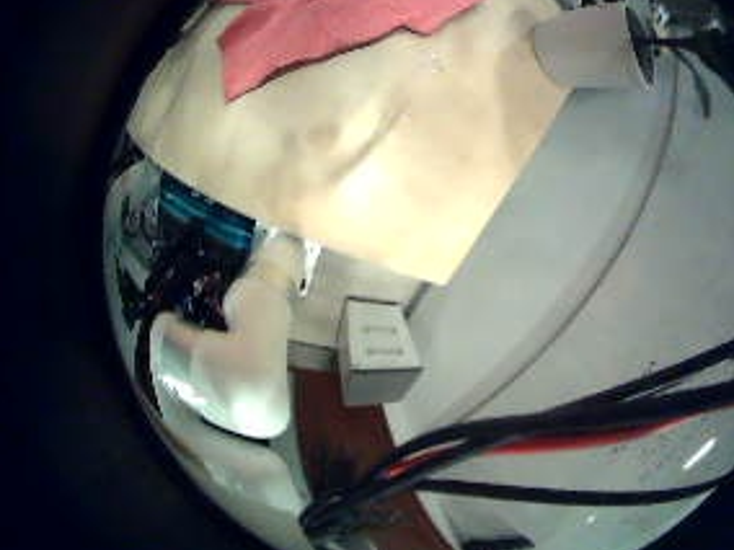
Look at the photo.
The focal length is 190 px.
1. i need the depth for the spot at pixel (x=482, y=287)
Roughly 32.9in from the viewpoint.
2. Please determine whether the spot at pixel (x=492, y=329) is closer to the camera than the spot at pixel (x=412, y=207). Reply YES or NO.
NO
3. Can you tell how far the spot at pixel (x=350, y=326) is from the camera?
Somewhere near 48.0in.
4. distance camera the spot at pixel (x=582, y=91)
I'd estimate 10.2in.
